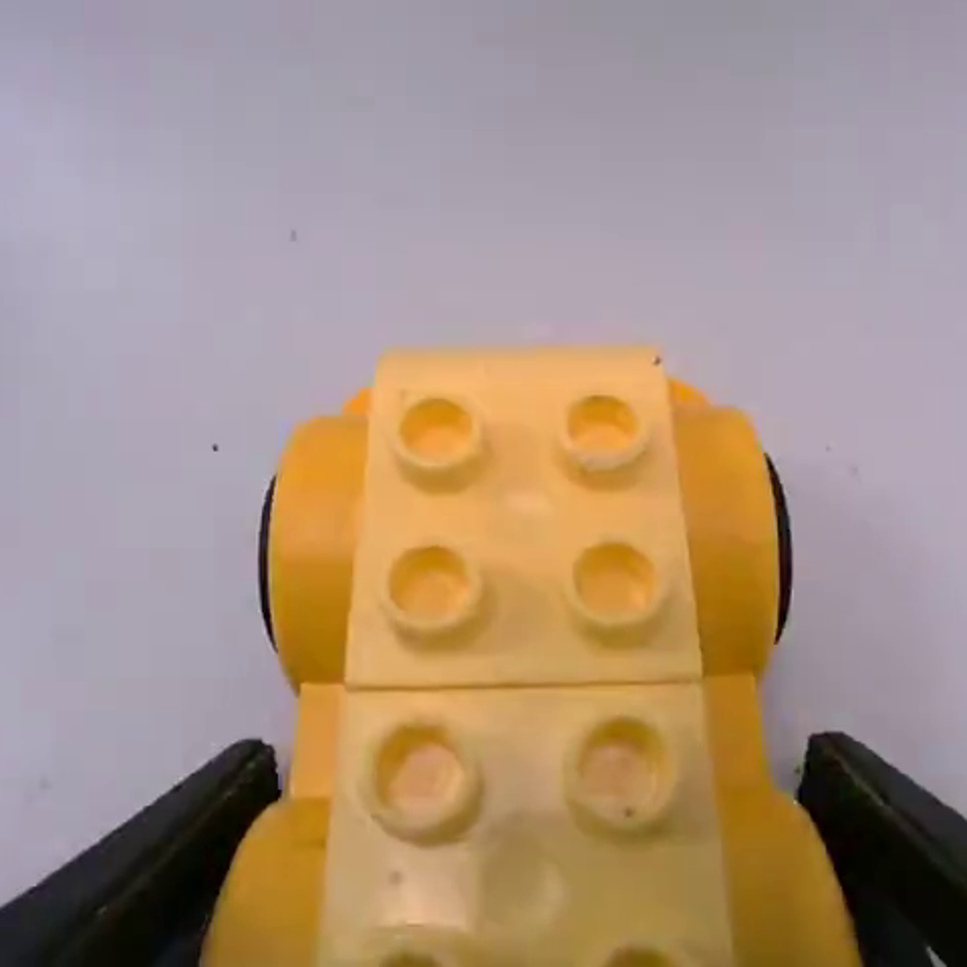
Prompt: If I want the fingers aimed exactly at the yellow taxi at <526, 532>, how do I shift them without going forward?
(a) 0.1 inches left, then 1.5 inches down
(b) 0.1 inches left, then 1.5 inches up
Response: b

